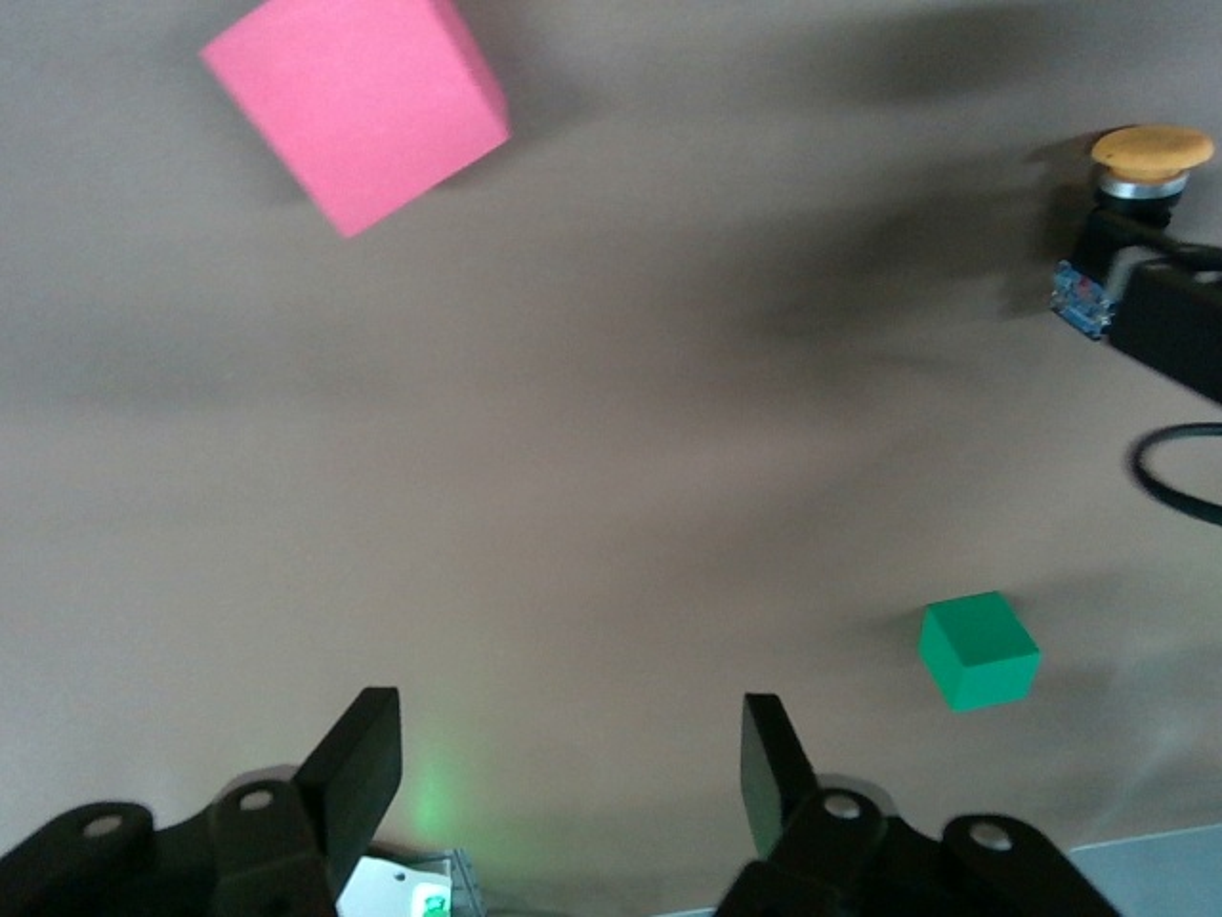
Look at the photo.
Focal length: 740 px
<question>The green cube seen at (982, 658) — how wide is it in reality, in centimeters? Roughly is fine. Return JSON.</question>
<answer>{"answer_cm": 7}</answer>
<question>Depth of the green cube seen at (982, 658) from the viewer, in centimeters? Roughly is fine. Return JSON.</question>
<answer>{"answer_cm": 44}</answer>
